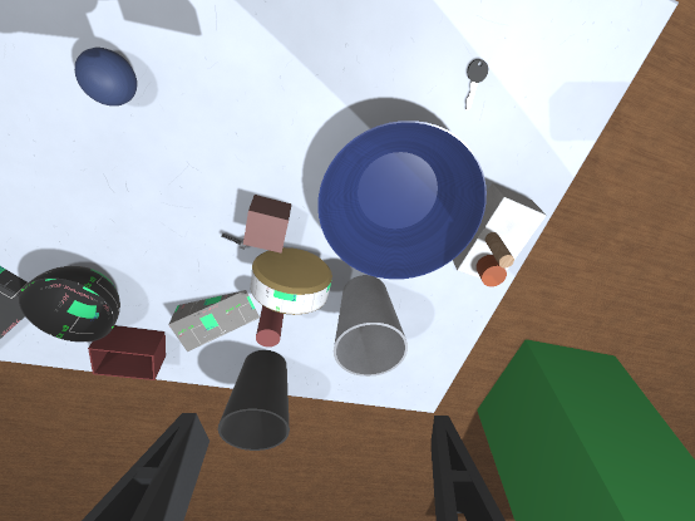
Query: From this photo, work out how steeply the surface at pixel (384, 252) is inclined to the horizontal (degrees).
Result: 47
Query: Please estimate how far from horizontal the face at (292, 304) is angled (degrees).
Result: 6
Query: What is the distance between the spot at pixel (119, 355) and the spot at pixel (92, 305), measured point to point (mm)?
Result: 78
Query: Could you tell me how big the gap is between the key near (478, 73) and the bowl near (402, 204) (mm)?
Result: 44
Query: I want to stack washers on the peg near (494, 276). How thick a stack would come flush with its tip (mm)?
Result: 23
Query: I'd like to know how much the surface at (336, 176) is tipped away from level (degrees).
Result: 48
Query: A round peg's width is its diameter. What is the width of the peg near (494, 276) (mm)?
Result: 28
